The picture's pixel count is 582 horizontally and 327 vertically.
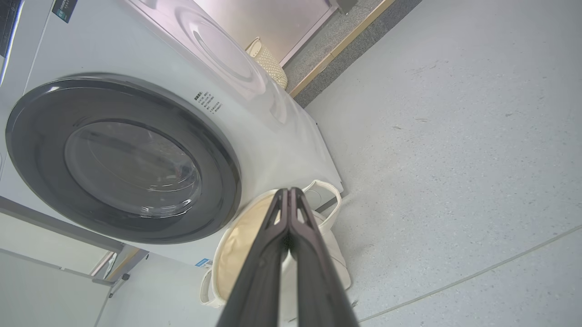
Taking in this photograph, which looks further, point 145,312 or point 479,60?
point 145,312

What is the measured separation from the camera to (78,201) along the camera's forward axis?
551 mm

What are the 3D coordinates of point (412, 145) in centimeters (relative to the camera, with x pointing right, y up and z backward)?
(34.7, 5.3, -62.5)

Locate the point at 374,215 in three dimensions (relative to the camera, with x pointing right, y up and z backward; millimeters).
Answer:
(226, -134, -591)

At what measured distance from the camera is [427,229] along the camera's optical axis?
483mm

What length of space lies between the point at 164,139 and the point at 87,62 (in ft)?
0.594

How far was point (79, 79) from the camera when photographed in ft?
1.148

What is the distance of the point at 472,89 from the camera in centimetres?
58.1

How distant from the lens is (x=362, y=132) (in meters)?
0.799

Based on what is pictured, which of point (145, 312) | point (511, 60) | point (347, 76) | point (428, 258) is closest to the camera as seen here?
point (428, 258)

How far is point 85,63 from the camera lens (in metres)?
0.367

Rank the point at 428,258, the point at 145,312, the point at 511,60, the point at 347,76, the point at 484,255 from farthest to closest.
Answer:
1. the point at 145,312
2. the point at 347,76
3. the point at 511,60
4. the point at 428,258
5. the point at 484,255

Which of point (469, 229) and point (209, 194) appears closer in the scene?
point (469, 229)

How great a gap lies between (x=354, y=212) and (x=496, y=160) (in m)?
0.341

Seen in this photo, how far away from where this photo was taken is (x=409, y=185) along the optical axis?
56.6 centimetres

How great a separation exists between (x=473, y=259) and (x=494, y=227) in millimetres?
72

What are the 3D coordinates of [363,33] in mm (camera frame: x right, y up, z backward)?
(338, 598, -1005)

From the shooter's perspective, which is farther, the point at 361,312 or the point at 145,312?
the point at 145,312

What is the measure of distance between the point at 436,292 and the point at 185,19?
30.40 inches

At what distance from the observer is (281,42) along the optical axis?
1.299m

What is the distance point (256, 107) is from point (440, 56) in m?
0.654

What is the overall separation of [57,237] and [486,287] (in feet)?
9.751

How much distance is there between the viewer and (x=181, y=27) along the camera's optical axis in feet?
1.485
